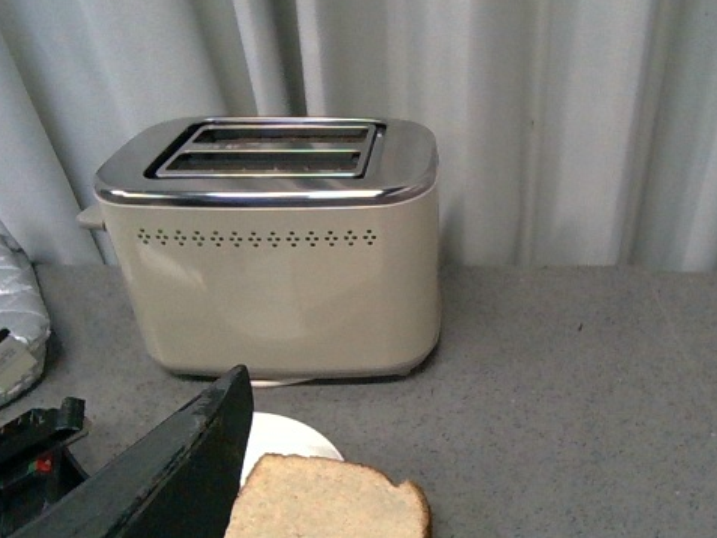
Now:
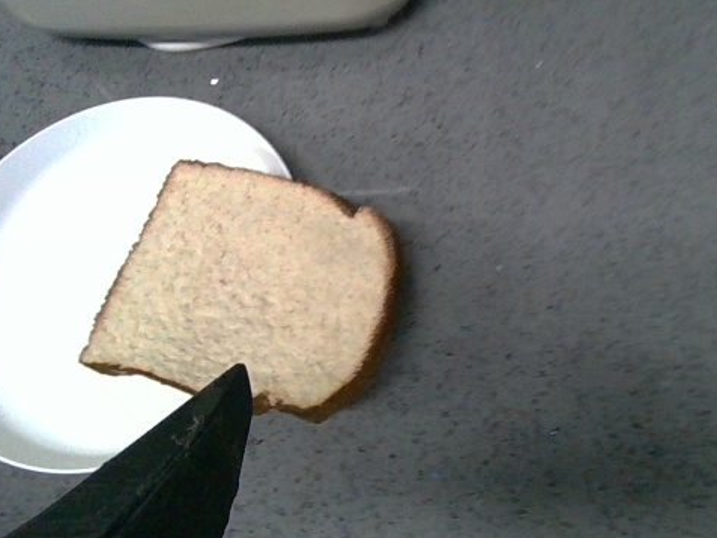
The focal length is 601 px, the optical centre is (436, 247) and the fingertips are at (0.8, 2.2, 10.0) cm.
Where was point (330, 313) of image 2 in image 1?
out of view
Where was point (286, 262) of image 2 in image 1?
[348, 518]
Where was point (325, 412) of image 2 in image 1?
out of view
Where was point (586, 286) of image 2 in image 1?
out of view
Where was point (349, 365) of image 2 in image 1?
out of view
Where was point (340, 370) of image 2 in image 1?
out of view
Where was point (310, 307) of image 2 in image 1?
out of view
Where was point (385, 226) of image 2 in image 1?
[420, 492]
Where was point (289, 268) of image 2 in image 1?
[350, 522]
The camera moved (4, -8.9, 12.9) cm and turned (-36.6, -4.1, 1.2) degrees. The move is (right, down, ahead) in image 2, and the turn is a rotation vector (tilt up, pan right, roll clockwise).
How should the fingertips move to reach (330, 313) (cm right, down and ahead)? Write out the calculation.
Same point in image 1: out of view, so can't triangulate
Depth by eye ≈ 24.6 cm
Right of the camera = (x − centre x) × depth ÷ focal length = (330 − 436) × 24.6 ÷ 601 = -4.3 cm
Down from the camera = (y − centre y) × depth ÷ focal length = (313 − 247) × 24.6 ÷ 601 = 2.7 cm
Offset = (right, down, depth) − fingertips = (-4.3, 2.7, 24.6) − (0.8, 2.2, 10.0) = (-5.1, 0.5, 14.6) cm
Is that point where the fingertips would close? no
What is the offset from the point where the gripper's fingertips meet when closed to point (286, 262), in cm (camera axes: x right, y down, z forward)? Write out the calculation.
Same point in image 1: (348, 518)
Lens distortion: small
With the camera's turn undone = (348, 518) rotated by (36.6, 4.1, -1.2) degrees = (399, 116)
Shift in y = 116 − 262 = -146 px
Pixels from centre = 116 − 247 = -131 px
Depth = (focal length × move down − pixels from centre × move ahead) ÷ shift = (601 × (-8.9) − (-131) × 12.9) ÷ (-146) = (-5348.9 − (-1689.9)) ÷ (-146) = -3659 ÷ (-146) = 25.1 cm
Right of the camera = (x − centre x) × depth ÷ focal length = (286 − 436) × 25.1 ÷ 601 = -6.3 cm
Down from the camera = (y − centre y) × depth ÷ focal length = (262 − 247) × 25.1 ÷ 601 = 0.6 cm
Offset = (right, down, depth) − fingertips = (-6.3, 0.6, 25.1) − (0.8, 2.2, 10.0) = (-7.1, -1.6, 15.1) cm
Is that point where the fingertips would close? no
